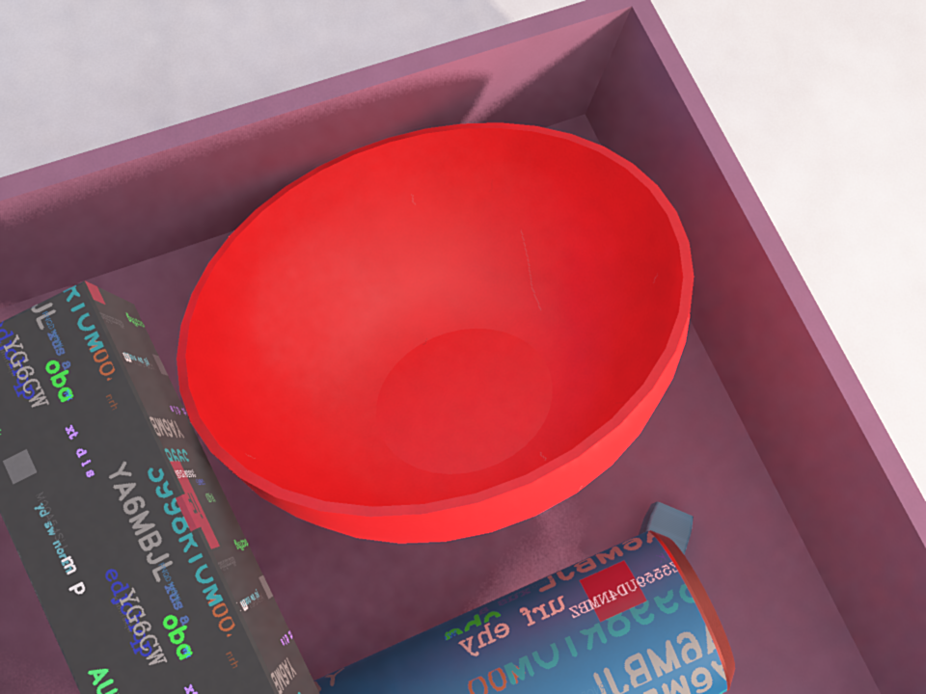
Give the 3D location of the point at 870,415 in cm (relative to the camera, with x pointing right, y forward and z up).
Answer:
(12.9, 29.0, -2.2)

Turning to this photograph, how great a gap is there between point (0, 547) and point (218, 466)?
0.078m

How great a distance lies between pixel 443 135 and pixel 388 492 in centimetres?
13.2

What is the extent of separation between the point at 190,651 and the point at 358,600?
0.104 metres

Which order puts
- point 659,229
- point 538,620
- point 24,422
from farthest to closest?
point 659,229, point 538,620, point 24,422

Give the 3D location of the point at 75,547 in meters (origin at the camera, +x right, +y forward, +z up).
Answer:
(-0.098, 0.231, -0.051)

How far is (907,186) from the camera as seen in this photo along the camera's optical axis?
1.331 ft

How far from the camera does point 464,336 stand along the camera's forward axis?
349 millimetres

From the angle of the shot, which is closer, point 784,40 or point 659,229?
point 659,229

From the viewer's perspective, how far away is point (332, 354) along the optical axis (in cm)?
34.5

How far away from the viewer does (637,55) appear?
1.103 feet

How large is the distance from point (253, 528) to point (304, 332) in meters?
0.074

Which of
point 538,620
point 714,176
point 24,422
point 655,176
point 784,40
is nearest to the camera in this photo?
point 24,422

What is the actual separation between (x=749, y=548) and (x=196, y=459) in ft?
0.685

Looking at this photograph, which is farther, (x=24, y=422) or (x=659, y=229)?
(x=659, y=229)

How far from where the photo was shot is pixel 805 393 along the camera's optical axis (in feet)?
1.021

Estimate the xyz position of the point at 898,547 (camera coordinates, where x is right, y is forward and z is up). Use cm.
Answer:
(13.9, 29.3, -6.4)

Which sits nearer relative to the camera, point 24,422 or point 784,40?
point 24,422

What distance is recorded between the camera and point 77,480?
0.233 metres

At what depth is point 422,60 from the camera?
0.311 m

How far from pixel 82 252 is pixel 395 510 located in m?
0.170

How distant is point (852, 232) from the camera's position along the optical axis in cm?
39.6

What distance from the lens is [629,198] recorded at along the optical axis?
30.9 cm
